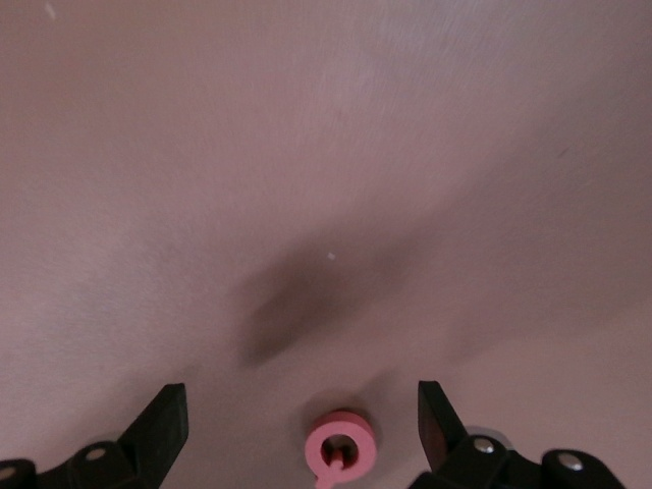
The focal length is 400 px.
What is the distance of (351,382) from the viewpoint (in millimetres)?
182

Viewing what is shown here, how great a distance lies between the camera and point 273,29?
15.4cm

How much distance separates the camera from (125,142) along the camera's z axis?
16.2cm

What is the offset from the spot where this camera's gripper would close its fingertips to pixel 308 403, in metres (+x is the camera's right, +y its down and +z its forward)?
(0.001, 0.014, 0.021)

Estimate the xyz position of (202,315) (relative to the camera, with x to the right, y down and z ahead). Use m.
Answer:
(-0.056, 0.031, 0.176)

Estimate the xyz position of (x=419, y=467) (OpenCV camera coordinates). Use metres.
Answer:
(0.044, 0.108, 0.191)

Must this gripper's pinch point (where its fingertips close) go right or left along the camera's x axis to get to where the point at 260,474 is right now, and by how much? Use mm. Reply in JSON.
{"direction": "left", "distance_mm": 23}

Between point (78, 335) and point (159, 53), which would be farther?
point (78, 335)

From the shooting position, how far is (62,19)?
0.154 m

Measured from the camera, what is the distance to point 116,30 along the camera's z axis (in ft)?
0.506

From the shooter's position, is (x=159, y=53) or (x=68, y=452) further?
(x=68, y=452)

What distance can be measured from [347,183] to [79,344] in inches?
5.61

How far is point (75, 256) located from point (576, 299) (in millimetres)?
222

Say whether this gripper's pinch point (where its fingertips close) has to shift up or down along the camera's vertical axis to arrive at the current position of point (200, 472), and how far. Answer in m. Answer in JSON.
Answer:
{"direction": "down", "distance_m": 0.052}

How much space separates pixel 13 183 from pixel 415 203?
171 millimetres

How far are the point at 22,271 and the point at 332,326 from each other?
0.459 ft

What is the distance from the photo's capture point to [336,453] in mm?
185

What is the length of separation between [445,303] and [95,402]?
0.559 ft

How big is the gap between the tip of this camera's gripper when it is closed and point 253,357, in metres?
0.030

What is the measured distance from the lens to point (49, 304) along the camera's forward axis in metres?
0.176

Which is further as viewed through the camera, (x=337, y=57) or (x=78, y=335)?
(x=78, y=335)

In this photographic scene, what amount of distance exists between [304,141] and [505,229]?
0.306 ft

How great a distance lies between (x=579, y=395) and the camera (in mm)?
182

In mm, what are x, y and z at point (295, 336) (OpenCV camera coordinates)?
(-15, 41, 178)

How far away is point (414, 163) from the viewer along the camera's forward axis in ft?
0.535
